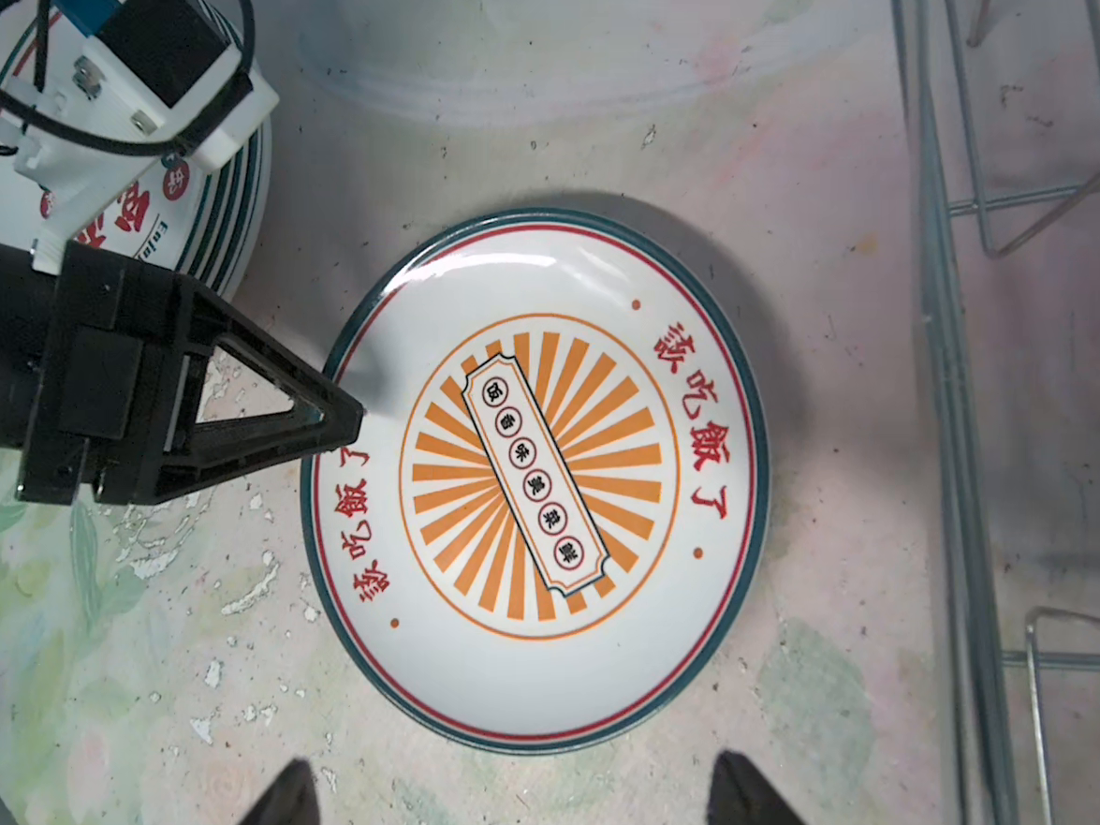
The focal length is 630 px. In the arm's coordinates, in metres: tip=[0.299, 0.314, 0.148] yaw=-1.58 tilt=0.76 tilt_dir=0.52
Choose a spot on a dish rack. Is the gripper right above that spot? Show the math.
Dish rack: pixel (955, 424)
Going straight down, the gripper lands at: (662, 661)
Offset right in the image ≈ 0.086 m
Offset up in the image ≈ 0.067 m
Image right, in the arm's axes = (cos(yaw), sin(yaw)) = (cos(-1.58), sin(-1.58)) = (-0.009, -1.000)
Image up, in the arm's axes = (-sin(yaw), cos(yaw)) = (1.000, -0.009)
Move = offset right × image right + offset up × image up = 0.086 × (-0.009, -1.000) + 0.067 × (1.000, -0.009) = (0.066, -0.087) m
New position = tip + move = (0.299, 0.314) + (0.066, -0.087) = (0.365, 0.227) m
Distance to move = √(0.066² + (-0.087)²) = 0.109 m
Lined up (within 0.02 m)? 0.109 ≥ 0.02, so no
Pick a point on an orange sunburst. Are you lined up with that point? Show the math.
Orange sunburst: pixel (535, 474)
Going straight down, the gripper lands at: (662, 661)
Offset right in the image ≈ -0.045 m
Offset up in the image ≈ 0.059 m
Image right, in the arm's axes = (cos(yaw), sin(yaw)) = (cos(-1.58), sin(-1.58)) = (-0.009, -1.000)
Image up, in the arm's axes = (-sin(yaw), cos(yaw)) = (1.000, -0.009)
Move = offset right × image right + offset up × image up = -0.045 × (-0.009, -1.000) + 0.059 × (1.000, -0.009) = (0.059, 0.044) m
New position = tip + move = (0.299, 0.314) + (0.059, 0.044) = (0.358, 0.358) m
Distance to move = √(0.059² + 0.044²) = 0.074 m
Lined up (within 0.02 m)? 0.074 ≥ 0.02, so no
